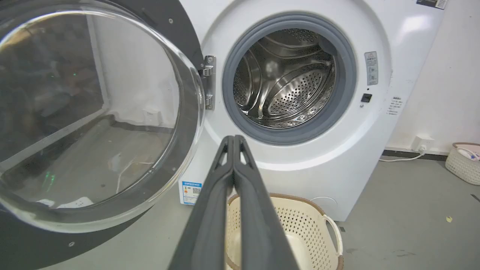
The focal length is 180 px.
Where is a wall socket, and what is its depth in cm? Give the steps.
Position in the image: (422, 140)
Edge pixels: (412, 143), (432, 143)
Size in the image = 432 - 412 = 20 px
True size ≈ 11.0 cm
Distance = focal length × true size / size in the image = 180 × 11.0 / 20 = 99.0 cm
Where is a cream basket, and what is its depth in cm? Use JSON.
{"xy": [304, 218], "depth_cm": 58.4}
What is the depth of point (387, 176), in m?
0.952
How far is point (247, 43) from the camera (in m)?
0.430
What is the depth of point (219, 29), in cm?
42.9
